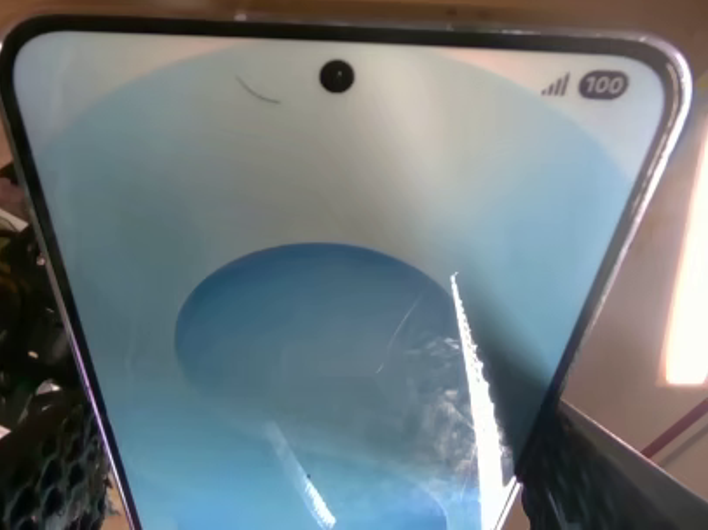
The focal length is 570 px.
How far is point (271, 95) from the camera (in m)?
0.060
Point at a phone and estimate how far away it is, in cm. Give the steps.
Location: (339, 197)
Edges: (49, 269), (614, 269)
Size in pixels = 614 - 49 = 565 px
Real size ~ 7.2 cm
Distance from the camera = focal length * real size / size in pixels = 570 * 7.2 / 565 = 7.3 cm
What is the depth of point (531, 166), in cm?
6.4
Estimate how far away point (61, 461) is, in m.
0.078
